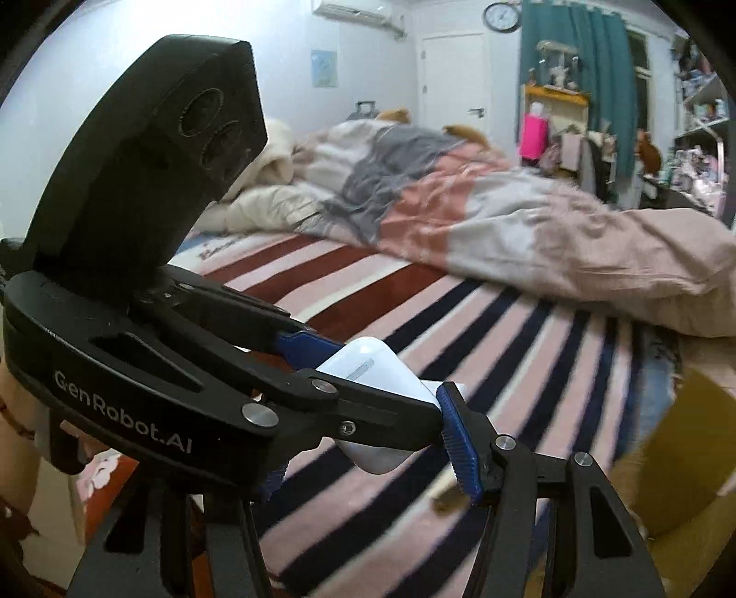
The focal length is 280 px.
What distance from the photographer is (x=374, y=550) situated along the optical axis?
0.172m

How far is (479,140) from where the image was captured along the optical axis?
64.2cm

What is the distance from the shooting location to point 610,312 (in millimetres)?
387

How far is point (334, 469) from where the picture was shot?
0.236m

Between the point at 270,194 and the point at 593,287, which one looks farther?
the point at 270,194

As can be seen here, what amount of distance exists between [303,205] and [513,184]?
1.601 ft

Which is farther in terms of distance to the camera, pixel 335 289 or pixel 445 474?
pixel 335 289

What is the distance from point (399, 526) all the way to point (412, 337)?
0.242 metres

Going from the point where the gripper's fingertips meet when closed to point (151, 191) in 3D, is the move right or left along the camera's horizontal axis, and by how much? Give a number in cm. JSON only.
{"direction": "left", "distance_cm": 6.3}

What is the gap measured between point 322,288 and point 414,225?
21.8cm

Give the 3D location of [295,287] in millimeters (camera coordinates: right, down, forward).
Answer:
(-124, -46, 476)

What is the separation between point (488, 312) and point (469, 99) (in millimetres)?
3062

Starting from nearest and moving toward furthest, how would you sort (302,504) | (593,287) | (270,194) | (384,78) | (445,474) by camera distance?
(302,504)
(445,474)
(593,287)
(270,194)
(384,78)

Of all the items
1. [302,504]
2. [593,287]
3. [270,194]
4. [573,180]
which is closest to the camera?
[302,504]

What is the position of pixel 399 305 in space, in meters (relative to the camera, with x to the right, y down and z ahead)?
(0.049, -0.013, 0.433)

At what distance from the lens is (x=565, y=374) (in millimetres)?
306

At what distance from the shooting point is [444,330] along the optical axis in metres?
0.387

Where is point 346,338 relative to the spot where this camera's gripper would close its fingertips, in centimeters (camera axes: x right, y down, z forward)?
(-2.9, -0.4, 24.8)

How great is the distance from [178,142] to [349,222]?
57.7 cm

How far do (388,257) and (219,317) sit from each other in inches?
19.02

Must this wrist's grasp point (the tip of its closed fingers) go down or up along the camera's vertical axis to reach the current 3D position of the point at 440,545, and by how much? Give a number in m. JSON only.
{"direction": "down", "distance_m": 0.156}

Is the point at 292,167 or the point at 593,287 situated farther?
the point at 292,167

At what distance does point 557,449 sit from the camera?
0.228m

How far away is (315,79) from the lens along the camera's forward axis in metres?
1.840

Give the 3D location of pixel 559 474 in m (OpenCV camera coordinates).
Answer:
(0.060, 0.050, 0.063)

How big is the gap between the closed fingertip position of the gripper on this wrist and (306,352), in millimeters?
35

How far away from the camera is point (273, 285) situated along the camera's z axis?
0.484 metres
